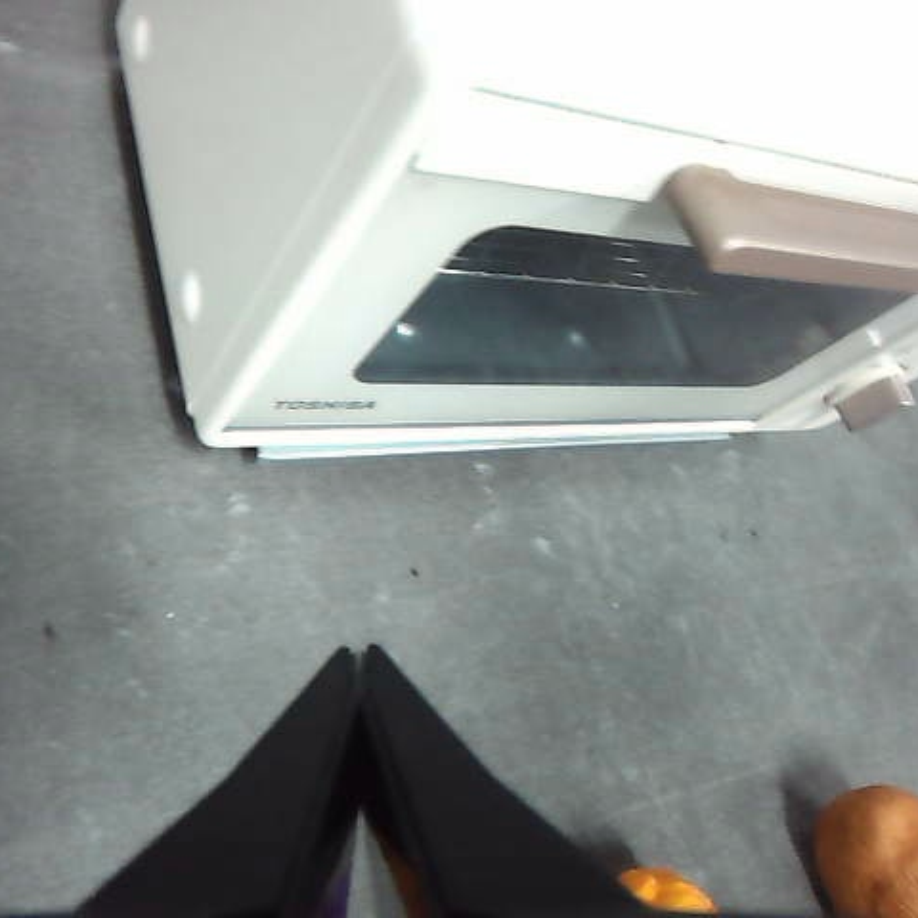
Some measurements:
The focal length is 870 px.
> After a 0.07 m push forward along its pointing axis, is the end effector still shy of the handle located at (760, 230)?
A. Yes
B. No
A. Yes
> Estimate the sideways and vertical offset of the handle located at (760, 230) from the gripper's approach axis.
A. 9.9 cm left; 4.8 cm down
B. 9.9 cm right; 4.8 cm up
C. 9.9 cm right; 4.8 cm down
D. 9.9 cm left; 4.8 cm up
B. 9.9 cm right; 4.8 cm up
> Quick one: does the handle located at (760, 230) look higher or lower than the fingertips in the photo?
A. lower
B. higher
B. higher
